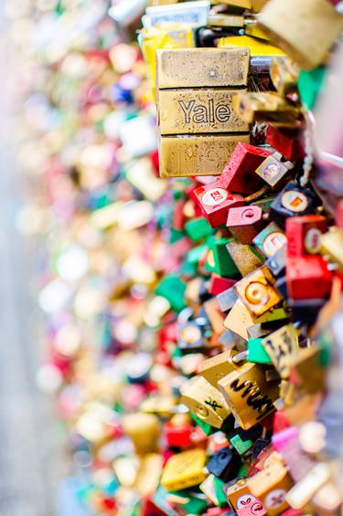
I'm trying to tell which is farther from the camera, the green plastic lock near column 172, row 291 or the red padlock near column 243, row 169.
green plastic lock
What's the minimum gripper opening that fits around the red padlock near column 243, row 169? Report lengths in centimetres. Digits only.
2.6
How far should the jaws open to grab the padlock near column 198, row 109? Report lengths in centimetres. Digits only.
5.0
